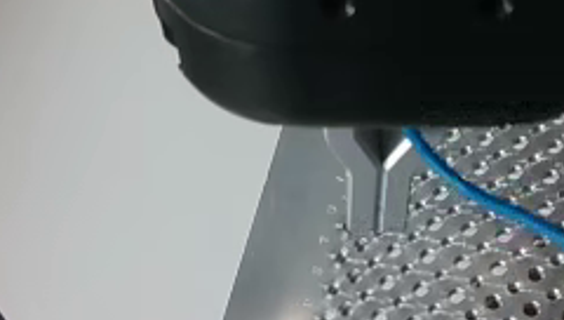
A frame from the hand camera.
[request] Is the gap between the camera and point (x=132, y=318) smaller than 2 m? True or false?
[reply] true
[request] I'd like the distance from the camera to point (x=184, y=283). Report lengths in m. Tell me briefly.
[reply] The depth of point (x=184, y=283) is 1.151 m.
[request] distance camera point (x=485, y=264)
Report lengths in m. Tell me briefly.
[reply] The camera is separated from point (x=485, y=264) by 0.394 m.
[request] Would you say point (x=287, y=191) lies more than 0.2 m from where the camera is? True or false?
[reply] true
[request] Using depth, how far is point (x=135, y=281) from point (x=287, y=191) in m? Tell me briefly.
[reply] Going straight from point (x=135, y=281) to point (x=287, y=191) covers 0.789 m.
